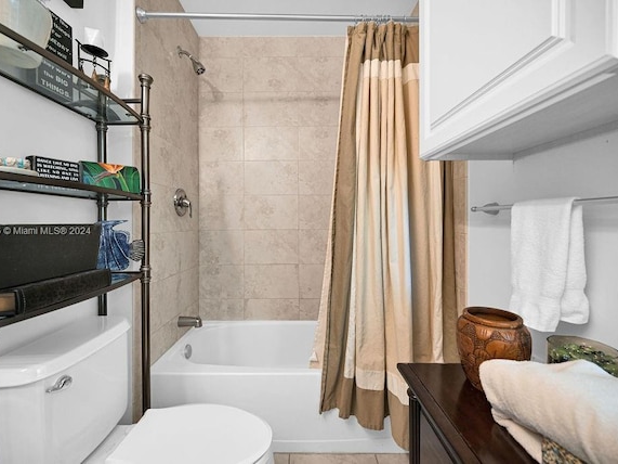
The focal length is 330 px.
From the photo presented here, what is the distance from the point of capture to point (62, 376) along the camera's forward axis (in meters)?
0.81

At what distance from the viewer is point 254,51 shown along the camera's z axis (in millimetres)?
2215

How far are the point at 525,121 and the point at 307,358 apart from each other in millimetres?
1938

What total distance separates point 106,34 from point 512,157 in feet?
5.37

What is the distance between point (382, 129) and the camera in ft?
4.88

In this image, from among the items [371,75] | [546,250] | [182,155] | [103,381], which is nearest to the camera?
[546,250]

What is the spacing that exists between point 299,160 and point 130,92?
1.14 meters

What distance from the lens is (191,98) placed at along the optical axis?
2.06m

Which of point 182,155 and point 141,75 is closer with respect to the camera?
point 141,75

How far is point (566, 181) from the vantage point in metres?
0.86

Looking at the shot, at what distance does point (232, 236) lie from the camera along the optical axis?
227cm

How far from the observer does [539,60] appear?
1.63 ft

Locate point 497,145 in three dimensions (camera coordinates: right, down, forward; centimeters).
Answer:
(50, -23, 89)

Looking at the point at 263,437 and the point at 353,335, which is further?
the point at 353,335

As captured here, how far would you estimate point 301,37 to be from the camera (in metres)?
2.23

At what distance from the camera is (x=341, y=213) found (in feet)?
4.92

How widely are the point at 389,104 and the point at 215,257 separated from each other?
58.6 inches

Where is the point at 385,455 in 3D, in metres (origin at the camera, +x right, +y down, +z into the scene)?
(0.37, 1.07, 1.58)

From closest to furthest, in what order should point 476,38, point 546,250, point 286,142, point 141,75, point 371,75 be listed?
point 476,38
point 546,250
point 141,75
point 371,75
point 286,142

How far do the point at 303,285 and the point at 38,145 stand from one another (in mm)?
1659

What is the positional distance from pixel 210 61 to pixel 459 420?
2399 mm

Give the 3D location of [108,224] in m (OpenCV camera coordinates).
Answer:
(-0.71, -0.02, 1.12)

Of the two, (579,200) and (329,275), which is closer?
(579,200)
